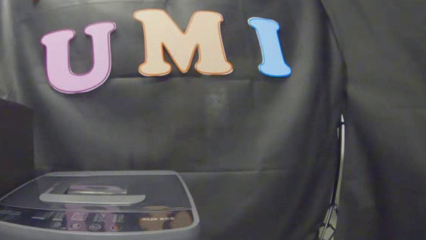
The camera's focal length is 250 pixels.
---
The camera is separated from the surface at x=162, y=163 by 81.0 centimeters.
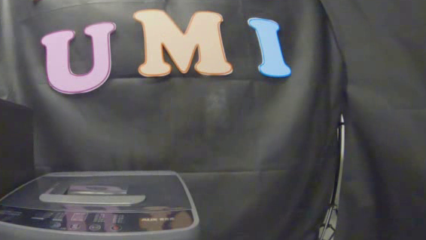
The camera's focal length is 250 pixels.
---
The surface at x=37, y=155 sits 74.0 centimeters from the camera.
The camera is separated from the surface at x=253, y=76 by 92.1 centimeters.
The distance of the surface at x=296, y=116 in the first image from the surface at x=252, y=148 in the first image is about 24.4 centimeters.
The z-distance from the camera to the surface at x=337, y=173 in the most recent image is 106.8 centimeters.
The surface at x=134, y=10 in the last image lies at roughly 82.1 centimeters from the camera.
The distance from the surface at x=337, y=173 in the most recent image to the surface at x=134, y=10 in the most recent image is 118.0 centimeters.
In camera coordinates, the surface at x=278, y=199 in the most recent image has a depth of 92.2 centimeters.
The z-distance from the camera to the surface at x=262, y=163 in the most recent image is 90.5 centimeters.
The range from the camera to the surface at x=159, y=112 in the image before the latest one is 82.1 centimeters.
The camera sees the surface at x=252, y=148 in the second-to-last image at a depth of 89.6 centimeters.
